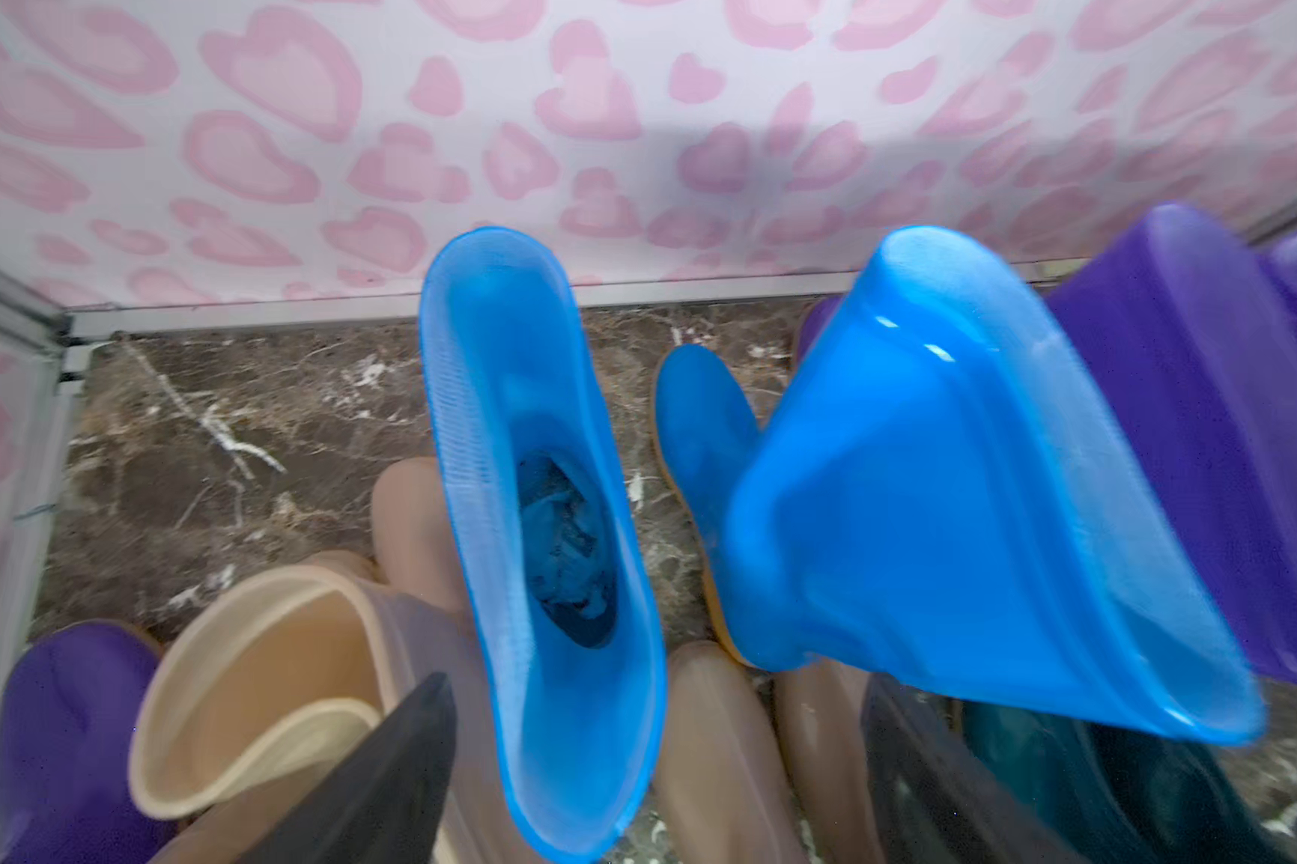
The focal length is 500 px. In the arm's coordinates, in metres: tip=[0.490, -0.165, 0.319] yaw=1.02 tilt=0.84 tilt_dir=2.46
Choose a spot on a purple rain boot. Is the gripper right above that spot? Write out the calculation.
Purple rain boot: at (66, 815)
Spot straight below the gripper: (635, 675)
Error right in the image ~ -0.278 m
Error up in the image ~ -0.077 m
Image right, in the arm's axes = (cos(yaw), sin(yaw)) = (cos(1.02), sin(1.02)) = (0.523, 0.852)
Image up, in the arm's axes = (-sin(yaw), cos(yaw)) = (-0.852, 0.523)
Move = error right * image right + error up * image up = -0.278 * (0.523, 0.852) + (-0.077) * (-0.852, 0.523) = (-0.080, -0.277) m
New position = tip + move = (0.490, -0.165) + (-0.080, -0.277) = (0.410, -0.442) m
Length of the move = sqrt((-0.080)**2 + (-0.277)**2) = 0.288 m
Lined up (within 0.02 m)? 0.288 >= 0.02, so no
